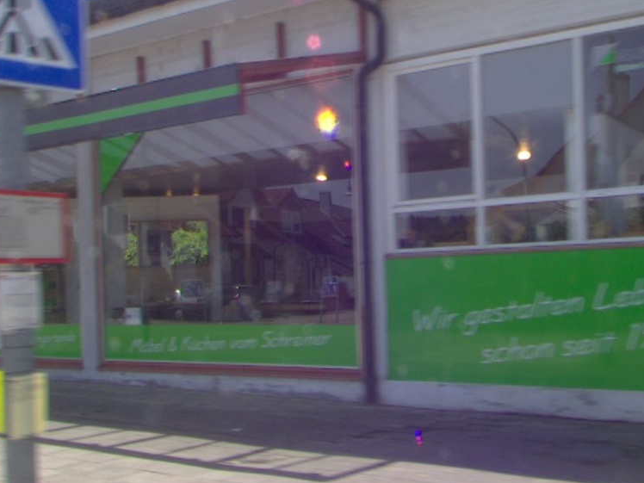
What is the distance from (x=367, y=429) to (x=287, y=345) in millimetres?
2302

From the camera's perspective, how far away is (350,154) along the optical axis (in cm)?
1047

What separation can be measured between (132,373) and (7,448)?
13.2ft

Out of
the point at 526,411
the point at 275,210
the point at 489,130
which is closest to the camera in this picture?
the point at 526,411

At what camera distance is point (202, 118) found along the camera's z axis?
752cm

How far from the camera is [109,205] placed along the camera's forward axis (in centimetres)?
1162

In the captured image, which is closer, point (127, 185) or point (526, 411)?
point (526, 411)

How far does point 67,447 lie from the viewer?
272 inches

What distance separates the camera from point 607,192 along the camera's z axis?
24.8ft

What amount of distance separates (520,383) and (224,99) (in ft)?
12.1

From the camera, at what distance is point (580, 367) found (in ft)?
24.7

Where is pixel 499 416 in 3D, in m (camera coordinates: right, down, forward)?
(1.70, 1.61, 7.93)

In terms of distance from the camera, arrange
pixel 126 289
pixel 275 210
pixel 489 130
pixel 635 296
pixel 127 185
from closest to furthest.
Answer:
pixel 635 296, pixel 489 130, pixel 126 289, pixel 127 185, pixel 275 210

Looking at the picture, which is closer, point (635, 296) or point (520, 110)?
point (635, 296)

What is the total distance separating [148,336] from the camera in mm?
10935

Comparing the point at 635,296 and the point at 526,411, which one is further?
the point at 526,411

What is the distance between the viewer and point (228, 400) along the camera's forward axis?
30.8ft

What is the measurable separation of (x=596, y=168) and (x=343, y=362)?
331cm

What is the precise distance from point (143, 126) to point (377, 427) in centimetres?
342

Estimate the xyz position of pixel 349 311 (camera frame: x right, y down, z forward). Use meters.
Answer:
(0.35, 0.82, 10.18)

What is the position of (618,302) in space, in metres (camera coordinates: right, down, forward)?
(2.64, 0.52, 7.35)

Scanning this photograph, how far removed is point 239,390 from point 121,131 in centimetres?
330

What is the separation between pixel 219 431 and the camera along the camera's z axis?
24.6ft
